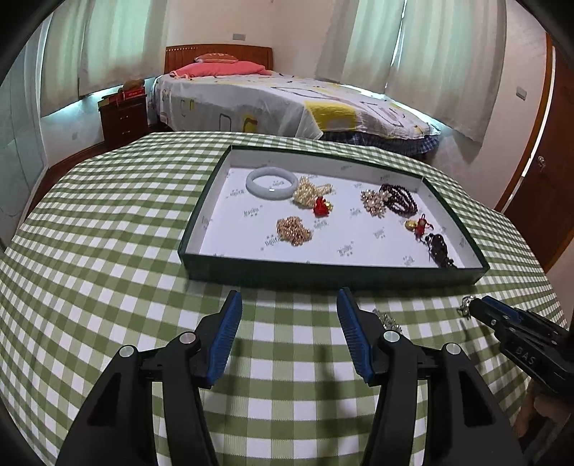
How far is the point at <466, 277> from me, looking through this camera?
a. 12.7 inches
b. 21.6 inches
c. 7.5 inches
c.
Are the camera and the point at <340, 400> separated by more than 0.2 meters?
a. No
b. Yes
a.
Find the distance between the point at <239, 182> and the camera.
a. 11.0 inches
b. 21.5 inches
a.
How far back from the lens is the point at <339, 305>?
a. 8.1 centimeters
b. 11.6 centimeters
b.
